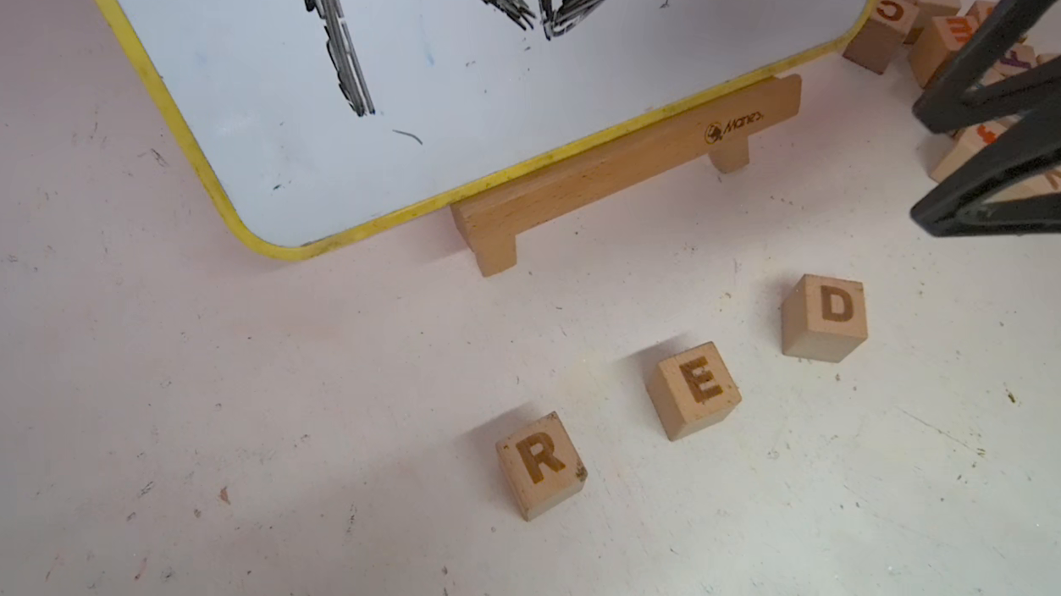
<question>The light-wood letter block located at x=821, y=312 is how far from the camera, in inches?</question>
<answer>Looks like 11.1 inches.</answer>
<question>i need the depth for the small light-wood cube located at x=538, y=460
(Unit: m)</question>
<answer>I'd say 0.236 meters.</answer>
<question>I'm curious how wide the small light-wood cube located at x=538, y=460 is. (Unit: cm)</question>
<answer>3.0 centimeters</answer>
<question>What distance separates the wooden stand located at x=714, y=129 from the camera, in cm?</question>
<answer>Roughly 28.3 centimeters from the viewpoint.</answer>
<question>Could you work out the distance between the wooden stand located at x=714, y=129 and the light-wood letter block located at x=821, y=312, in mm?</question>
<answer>About 101 millimeters, straight-line.</answer>
